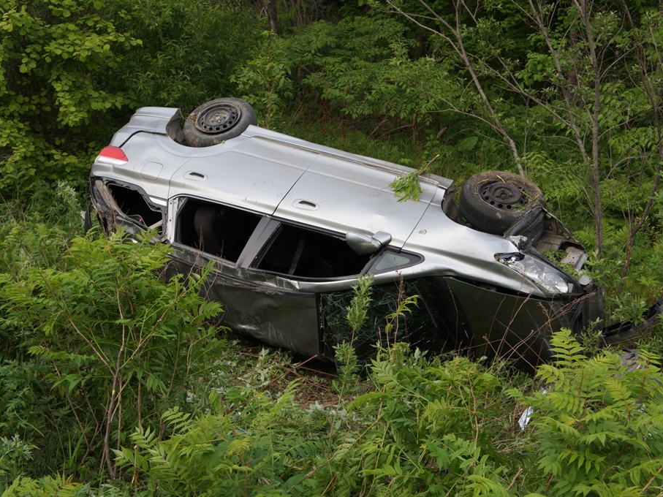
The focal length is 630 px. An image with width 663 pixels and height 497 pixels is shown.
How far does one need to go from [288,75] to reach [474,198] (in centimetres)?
589

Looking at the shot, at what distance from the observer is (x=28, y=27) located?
610cm

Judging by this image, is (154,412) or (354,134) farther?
(354,134)

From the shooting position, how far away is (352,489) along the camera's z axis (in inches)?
116

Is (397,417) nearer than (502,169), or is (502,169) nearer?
(397,417)

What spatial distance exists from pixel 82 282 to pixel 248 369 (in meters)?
2.05

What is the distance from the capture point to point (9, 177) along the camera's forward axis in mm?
6584

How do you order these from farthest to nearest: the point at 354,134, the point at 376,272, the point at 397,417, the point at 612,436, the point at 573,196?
the point at 354,134, the point at 573,196, the point at 376,272, the point at 397,417, the point at 612,436

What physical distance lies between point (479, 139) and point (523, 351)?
4.88 m

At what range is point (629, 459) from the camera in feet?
8.04

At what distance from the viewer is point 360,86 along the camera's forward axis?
855 cm

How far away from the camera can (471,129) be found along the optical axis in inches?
344

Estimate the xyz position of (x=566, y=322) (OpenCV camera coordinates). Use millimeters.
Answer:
(1580, 498, 4268)

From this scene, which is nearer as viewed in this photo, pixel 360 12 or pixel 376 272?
pixel 376 272

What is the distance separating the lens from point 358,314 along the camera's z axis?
3.23 meters

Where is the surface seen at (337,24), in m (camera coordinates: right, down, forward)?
(0.09, -3.42, 9.67)

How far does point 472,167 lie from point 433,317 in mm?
4240

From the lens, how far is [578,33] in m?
7.84

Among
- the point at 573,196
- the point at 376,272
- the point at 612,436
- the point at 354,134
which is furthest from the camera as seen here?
the point at 354,134

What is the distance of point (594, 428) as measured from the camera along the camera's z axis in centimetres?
244

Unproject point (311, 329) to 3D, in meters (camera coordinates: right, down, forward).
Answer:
(-0.15, 0.60, 4.68)

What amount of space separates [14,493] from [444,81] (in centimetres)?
622

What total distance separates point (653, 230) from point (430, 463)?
214 inches
